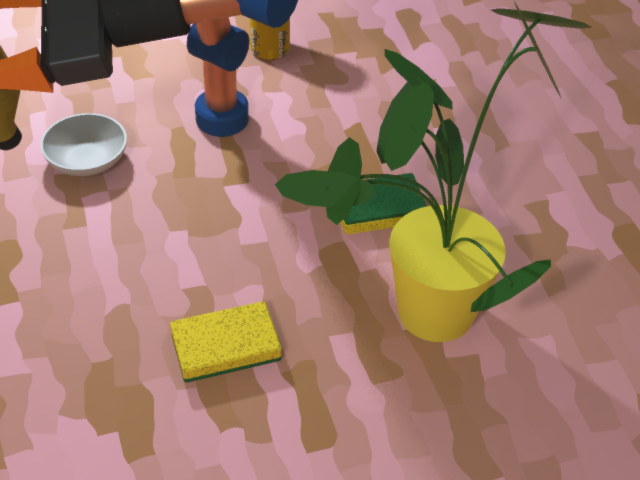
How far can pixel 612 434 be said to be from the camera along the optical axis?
1131mm

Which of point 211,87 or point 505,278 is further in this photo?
point 211,87

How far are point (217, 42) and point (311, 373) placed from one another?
1.502 feet

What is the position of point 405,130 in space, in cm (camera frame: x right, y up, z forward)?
(8.5, 10.8, 102.0)

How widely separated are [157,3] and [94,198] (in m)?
0.478

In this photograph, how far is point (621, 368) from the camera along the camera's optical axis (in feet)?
3.911

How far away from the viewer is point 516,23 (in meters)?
1.654

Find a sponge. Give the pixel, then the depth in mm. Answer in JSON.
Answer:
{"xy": [225, 341], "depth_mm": 1173}

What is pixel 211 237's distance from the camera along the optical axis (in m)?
1.315

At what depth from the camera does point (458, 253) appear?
1149mm

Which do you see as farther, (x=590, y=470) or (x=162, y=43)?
(x=162, y=43)

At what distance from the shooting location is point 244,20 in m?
1.639

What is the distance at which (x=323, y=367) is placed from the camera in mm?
1181

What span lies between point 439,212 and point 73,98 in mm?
647

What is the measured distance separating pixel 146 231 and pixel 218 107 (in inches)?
8.55

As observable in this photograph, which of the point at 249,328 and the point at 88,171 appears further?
the point at 88,171

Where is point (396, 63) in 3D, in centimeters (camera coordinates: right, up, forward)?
(8.0, 18.5, 108.1)

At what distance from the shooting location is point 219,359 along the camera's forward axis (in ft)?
3.790
